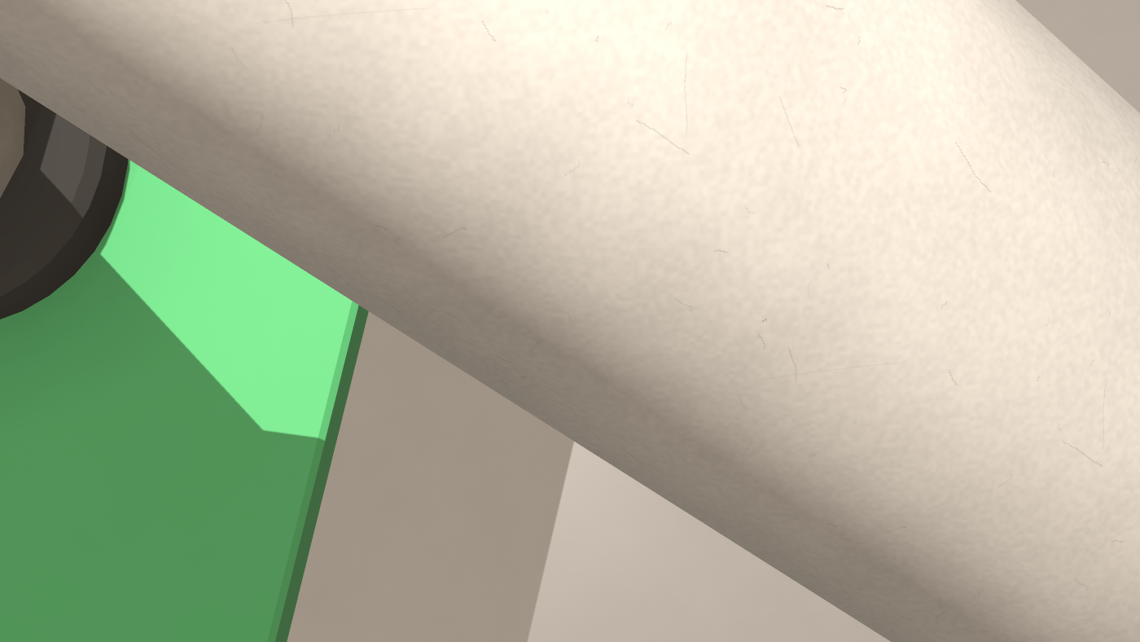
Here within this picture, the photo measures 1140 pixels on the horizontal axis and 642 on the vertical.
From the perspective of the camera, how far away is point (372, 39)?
0.153m

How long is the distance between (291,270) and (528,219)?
44.0cm

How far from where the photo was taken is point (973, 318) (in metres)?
0.180

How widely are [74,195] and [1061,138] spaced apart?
0.422 metres

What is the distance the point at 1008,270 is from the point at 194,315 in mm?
442

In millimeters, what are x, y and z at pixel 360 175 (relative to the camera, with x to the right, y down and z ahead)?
(-17, -12, 162)

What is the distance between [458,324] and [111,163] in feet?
1.385

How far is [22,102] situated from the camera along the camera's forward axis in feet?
1.857

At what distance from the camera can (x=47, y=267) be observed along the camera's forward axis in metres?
0.569

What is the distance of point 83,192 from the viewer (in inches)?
22.29

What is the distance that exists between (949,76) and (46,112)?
433 millimetres

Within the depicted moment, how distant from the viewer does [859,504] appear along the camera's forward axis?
19.1cm

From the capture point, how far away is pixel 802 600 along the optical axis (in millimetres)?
1455

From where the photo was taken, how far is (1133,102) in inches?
59.04

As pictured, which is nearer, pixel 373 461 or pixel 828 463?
pixel 828 463

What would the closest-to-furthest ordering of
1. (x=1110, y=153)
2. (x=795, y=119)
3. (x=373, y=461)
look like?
1. (x=795, y=119)
2. (x=1110, y=153)
3. (x=373, y=461)

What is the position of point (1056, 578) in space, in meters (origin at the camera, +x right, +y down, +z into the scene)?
(0.049, 0.026, 0.198)

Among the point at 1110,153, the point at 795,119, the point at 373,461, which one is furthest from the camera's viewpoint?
the point at 373,461

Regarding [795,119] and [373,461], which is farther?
[373,461]

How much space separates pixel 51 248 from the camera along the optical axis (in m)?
0.565

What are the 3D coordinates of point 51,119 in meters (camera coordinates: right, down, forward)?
(-0.149, -0.058, 0.567)

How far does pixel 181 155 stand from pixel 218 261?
1.437 feet
